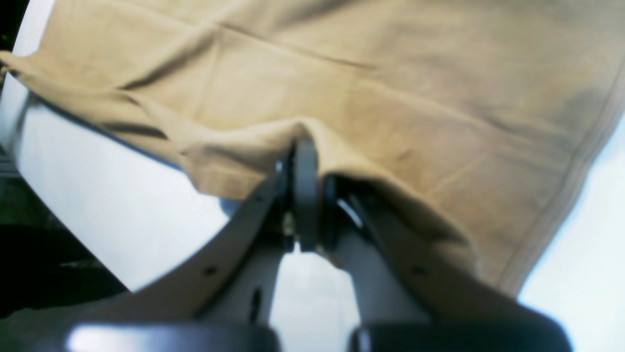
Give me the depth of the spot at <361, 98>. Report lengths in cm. 17.0 cm
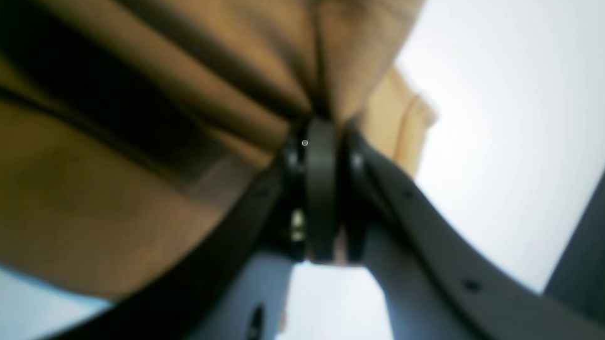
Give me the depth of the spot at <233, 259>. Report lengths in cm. 6.4 cm
